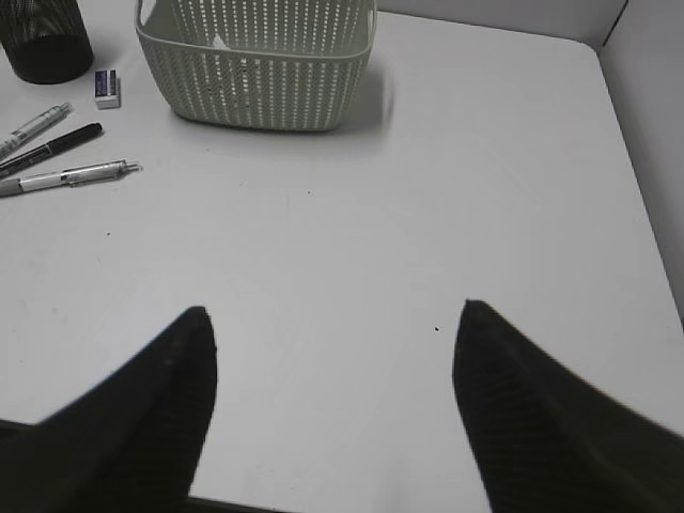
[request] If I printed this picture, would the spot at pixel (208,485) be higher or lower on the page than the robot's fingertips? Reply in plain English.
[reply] The spot at pixel (208,485) is lower in the picture.
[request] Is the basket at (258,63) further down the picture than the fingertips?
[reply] No.
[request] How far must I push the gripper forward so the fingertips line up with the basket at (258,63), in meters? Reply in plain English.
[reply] Around 0.356 m to go.
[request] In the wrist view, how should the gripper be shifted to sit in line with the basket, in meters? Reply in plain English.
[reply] Move the gripper 0.060 m to the left and 0.025 m up.
